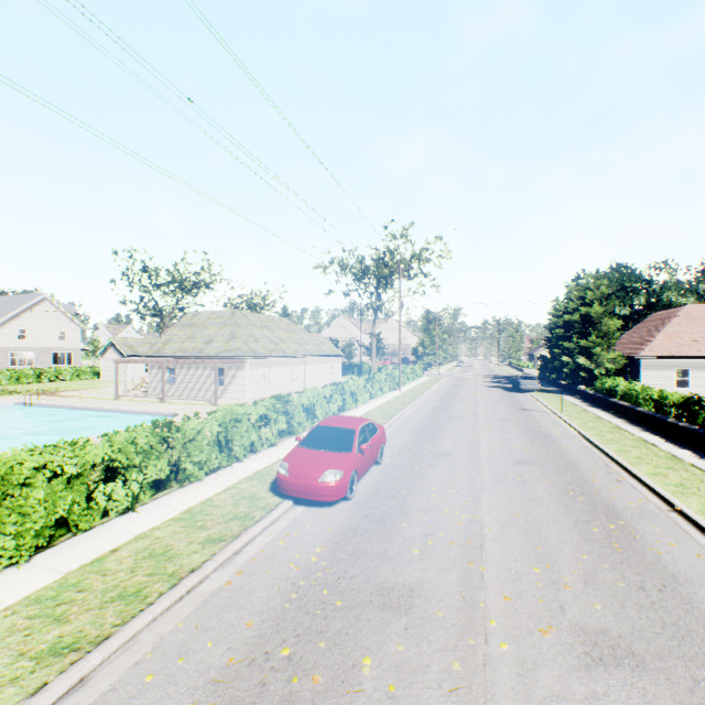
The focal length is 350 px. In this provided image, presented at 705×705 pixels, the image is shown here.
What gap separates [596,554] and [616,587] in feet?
3.19

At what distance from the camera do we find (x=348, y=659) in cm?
430

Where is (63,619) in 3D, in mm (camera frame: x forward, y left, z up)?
(4809, 3945, -3644)

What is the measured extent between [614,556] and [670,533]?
198 centimetres

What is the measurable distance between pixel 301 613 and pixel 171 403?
24.3 m

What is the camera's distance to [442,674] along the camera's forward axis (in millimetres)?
4090

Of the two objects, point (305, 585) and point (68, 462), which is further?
point (68, 462)

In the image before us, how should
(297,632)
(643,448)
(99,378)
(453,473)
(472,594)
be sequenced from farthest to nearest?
(99,378)
(643,448)
(453,473)
(472,594)
(297,632)

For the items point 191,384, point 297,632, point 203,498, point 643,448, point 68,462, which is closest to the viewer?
point 297,632

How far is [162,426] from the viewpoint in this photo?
383 inches

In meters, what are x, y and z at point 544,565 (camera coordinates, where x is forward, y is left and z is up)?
(6.19, -3.38, -3.74)

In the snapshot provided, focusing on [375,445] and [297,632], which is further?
[375,445]

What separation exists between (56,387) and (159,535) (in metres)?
41.9

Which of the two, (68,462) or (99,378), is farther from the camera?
(99,378)

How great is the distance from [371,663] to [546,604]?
112 inches

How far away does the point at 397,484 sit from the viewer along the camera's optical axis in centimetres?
1004

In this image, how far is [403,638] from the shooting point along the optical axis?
4.61 metres

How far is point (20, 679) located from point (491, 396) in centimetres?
3071

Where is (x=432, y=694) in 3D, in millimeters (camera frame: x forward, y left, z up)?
(3852, -873, -3737)

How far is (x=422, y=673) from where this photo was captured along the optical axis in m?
4.11

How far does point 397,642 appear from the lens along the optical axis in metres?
4.54

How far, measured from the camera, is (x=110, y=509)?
830 centimetres

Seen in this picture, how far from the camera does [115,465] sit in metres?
7.67
